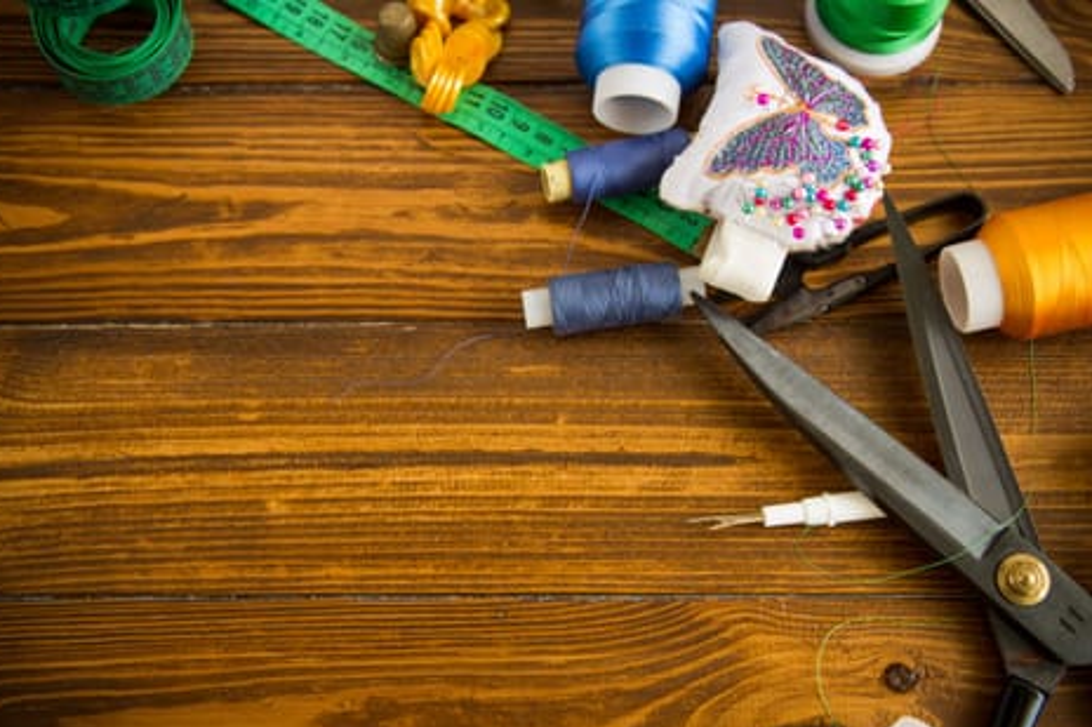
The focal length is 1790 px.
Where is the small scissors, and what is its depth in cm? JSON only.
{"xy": [864, 281], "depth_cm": 55.7}
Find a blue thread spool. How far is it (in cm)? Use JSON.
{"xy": [610, 297], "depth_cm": 55.2}
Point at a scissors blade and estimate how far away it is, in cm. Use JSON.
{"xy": [926, 502], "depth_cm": 52.5}
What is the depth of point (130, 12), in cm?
60.1
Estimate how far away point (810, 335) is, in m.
0.57
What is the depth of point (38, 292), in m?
0.58
